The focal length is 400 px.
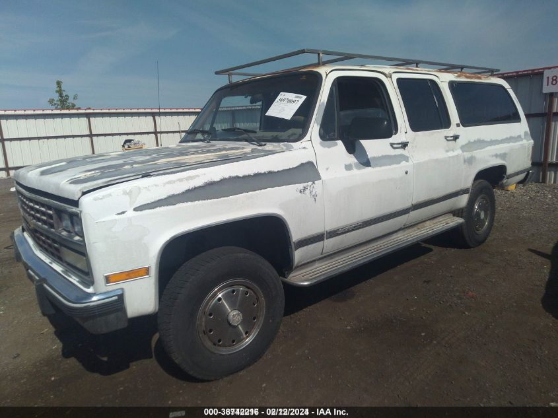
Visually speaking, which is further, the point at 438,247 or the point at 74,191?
the point at 438,247

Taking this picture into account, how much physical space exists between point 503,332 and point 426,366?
86cm

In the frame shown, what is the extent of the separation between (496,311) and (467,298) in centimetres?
32

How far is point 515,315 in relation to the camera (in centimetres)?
344

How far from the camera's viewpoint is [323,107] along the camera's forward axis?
325 cm

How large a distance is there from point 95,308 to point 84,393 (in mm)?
879

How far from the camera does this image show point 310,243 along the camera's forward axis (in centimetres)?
309

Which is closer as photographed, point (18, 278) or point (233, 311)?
point (233, 311)

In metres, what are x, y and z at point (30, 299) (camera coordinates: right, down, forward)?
(-2.61, 0.95, 4.18)

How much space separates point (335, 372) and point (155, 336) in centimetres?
157

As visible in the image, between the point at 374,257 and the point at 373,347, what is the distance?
823 millimetres

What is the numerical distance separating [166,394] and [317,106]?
7.83 feet

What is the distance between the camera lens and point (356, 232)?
3447 millimetres

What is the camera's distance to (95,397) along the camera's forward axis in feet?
8.59

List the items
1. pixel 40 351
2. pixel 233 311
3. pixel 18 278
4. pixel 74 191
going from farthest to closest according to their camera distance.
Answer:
pixel 18 278
pixel 40 351
pixel 233 311
pixel 74 191

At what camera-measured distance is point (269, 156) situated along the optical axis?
2883mm

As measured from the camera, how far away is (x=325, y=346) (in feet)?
10.2

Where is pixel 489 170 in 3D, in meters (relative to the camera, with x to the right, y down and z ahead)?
(2.67, -0.49, 5.03)

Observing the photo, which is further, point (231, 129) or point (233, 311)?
point (231, 129)

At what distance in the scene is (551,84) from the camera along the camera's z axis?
29.2 feet

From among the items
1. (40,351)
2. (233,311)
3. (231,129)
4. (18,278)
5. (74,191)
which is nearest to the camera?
(74,191)

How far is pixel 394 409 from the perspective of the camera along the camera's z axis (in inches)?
94.3

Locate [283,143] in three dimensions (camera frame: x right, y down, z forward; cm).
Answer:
(4, -52, 317)
